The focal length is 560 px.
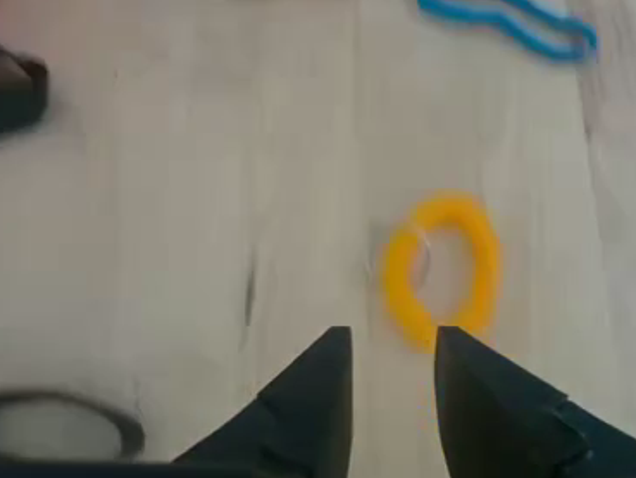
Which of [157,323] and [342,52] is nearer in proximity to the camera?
[157,323]

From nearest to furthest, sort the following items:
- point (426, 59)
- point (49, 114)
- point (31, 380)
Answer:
point (31, 380), point (49, 114), point (426, 59)

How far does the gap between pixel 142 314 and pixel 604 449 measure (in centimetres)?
16.3

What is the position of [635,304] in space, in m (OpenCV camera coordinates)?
(0.123, 0.025, 0.210)

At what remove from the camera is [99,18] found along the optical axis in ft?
0.734

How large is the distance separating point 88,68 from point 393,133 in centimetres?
12.0

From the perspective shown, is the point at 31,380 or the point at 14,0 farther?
the point at 14,0

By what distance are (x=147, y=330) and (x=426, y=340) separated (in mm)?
97

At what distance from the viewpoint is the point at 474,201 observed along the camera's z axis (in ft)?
0.707

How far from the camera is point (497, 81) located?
231mm

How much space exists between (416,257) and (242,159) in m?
0.075

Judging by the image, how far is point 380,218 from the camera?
0.690 feet

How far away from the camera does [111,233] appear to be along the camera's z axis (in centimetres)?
20.1

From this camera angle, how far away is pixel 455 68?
0.758ft

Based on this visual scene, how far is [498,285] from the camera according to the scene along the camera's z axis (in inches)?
8.14

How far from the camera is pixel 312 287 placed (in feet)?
0.660

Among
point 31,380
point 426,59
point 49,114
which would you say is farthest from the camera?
point 426,59

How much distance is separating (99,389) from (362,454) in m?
0.091

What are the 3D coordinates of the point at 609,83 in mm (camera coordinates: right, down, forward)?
(126, -67, 236)

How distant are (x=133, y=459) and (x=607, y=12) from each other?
0.264m

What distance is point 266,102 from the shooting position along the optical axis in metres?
0.220

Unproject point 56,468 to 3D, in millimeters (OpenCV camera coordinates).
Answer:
(-17, 15, 35)

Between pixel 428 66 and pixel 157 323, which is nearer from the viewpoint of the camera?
pixel 157 323
